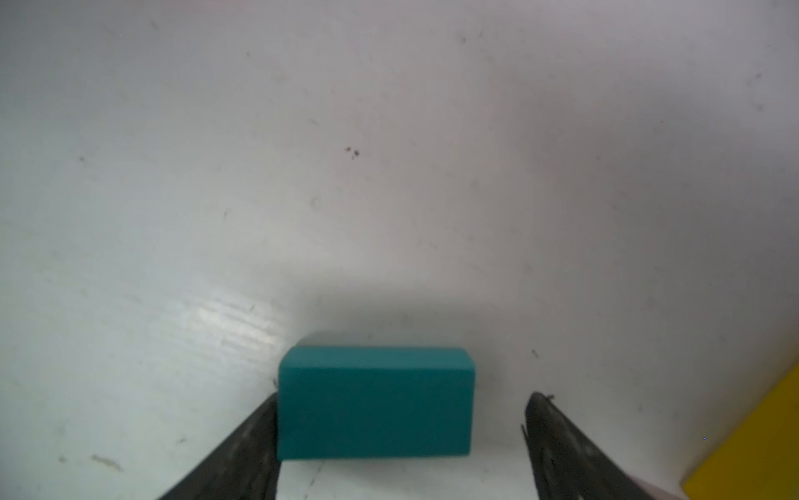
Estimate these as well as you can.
For alignment with the teal block located at (375,400), how should the TCP move sideways and vertically in the tool frame? left by 0.012 m and up by 0.013 m
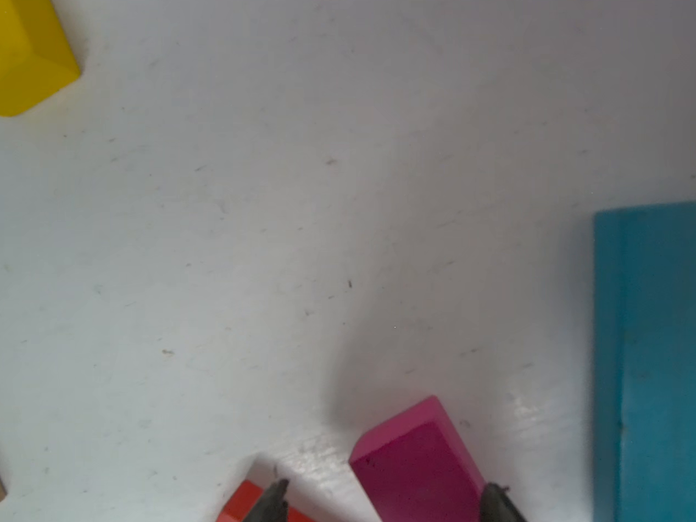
For alignment with the magenta block located at (423,492), how should the TCP move sideways and vertically in the tool frame? right by 0.008 m and up by 0.003 m
